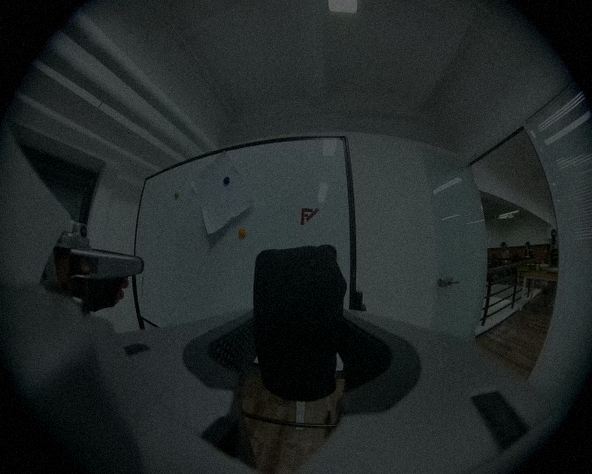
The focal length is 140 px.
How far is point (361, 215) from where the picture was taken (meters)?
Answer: It's roughly 1.13 metres from the lens.
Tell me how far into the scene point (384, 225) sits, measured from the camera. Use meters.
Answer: Somewhere near 1.09 metres.
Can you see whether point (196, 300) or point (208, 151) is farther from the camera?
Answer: My answer is point (208, 151).
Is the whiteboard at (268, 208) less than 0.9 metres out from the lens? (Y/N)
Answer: Y
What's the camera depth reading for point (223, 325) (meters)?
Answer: Somewhere near 0.07 metres.
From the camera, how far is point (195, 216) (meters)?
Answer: 0.51 metres from the camera.
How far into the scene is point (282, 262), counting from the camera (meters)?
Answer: Point (282, 262) sits about 0.09 metres away.
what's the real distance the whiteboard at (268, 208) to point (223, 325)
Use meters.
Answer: Estimated: 0.43 metres.
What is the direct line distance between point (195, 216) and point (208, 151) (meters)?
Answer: Best guess: 0.72 metres.
